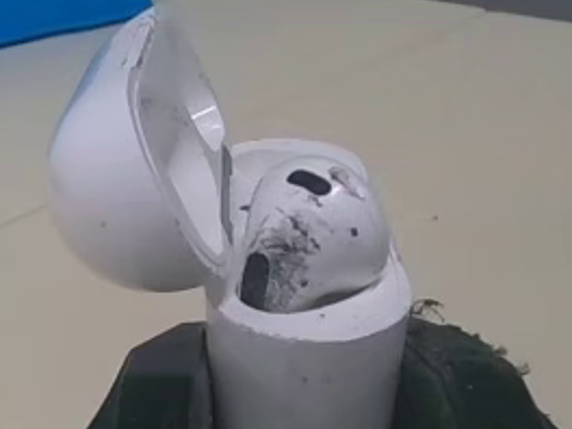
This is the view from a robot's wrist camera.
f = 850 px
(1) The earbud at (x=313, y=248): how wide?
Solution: Close to 1.3 centimeters.
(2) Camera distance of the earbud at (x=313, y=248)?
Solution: It's roughly 7.6 centimeters from the lens.
